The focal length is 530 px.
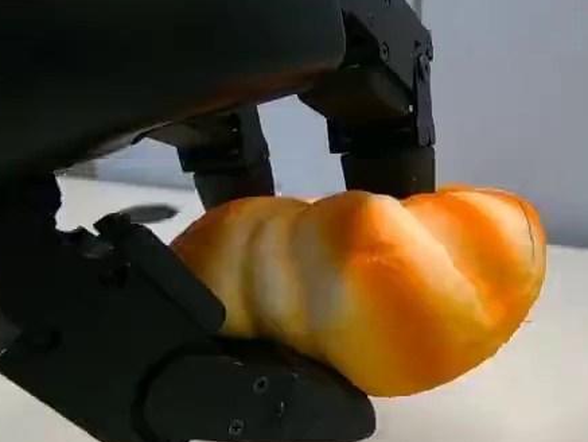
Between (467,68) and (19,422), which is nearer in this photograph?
(19,422)

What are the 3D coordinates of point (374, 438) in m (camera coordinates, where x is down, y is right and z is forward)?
(0.093, 0.035, 0.226)

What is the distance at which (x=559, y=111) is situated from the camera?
0.40 m

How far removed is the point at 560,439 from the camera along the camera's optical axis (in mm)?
216

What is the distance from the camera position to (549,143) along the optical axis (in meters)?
0.41

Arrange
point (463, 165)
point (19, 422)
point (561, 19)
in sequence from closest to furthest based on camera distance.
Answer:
point (19, 422) → point (561, 19) → point (463, 165)

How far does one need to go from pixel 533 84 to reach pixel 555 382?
25.0cm

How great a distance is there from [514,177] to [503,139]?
0.03m

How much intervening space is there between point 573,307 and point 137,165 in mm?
514

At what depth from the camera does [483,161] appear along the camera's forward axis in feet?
1.45

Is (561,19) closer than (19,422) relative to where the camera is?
No

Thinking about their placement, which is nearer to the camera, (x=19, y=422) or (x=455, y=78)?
(x=19, y=422)

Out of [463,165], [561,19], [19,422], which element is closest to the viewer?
[19,422]

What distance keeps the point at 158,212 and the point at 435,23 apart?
1.057ft

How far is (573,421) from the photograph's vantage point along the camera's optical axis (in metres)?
0.23

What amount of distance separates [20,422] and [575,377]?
263 millimetres

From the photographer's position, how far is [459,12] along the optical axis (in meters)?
0.41

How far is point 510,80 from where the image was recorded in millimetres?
410

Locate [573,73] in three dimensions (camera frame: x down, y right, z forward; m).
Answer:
(-0.115, 0.217, 0.387)

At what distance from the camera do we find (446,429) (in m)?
0.23

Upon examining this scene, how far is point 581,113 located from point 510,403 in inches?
10.33

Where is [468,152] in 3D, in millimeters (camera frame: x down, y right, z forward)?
(-59, 152, 447)

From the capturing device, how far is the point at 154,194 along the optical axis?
62.6 centimetres
